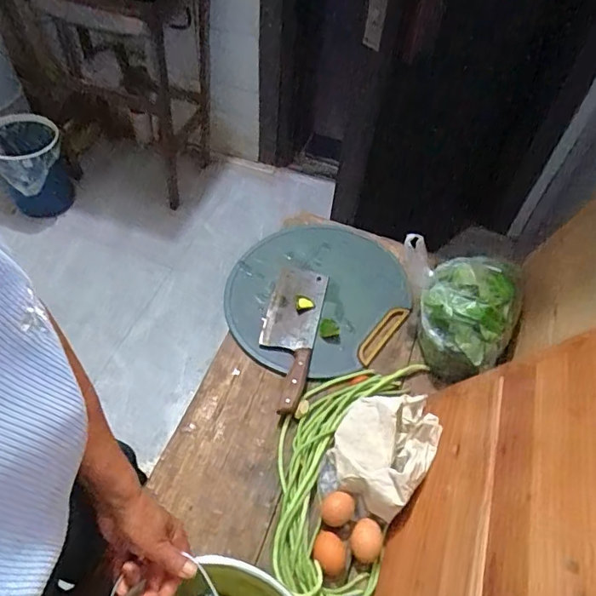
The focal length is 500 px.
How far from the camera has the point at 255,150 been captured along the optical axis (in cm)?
197.6

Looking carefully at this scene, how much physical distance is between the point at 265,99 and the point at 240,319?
1.018 metres

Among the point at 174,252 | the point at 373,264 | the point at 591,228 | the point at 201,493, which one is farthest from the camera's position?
the point at 174,252

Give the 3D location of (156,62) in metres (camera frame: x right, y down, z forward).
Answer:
(-0.490, -0.814, 1.744)

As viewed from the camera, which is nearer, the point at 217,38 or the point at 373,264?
the point at 373,264

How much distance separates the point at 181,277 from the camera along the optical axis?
1.683 meters

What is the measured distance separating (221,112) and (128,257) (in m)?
0.669

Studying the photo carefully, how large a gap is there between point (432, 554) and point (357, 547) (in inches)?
4.32

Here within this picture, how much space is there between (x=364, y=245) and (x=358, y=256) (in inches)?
1.10

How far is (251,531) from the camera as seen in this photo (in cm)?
69.0

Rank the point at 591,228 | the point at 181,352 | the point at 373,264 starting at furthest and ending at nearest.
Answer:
the point at 181,352, the point at 373,264, the point at 591,228

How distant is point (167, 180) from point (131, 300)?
20.27 inches

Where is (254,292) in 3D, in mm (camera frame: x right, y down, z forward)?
(-82, -10, 938)

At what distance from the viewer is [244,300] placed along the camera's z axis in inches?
36.50

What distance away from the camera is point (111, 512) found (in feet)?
1.666

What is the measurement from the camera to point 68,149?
77.81 inches

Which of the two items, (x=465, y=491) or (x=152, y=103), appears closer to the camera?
(x=465, y=491)

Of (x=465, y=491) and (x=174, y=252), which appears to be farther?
(x=174, y=252)

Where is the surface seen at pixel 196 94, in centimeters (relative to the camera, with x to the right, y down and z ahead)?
(-36.0, -71.9, 178.5)

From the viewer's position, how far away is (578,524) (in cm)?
46.3

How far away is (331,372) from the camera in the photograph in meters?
0.842

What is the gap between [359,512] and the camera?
69.3 cm

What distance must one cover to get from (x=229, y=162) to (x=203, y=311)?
793 millimetres
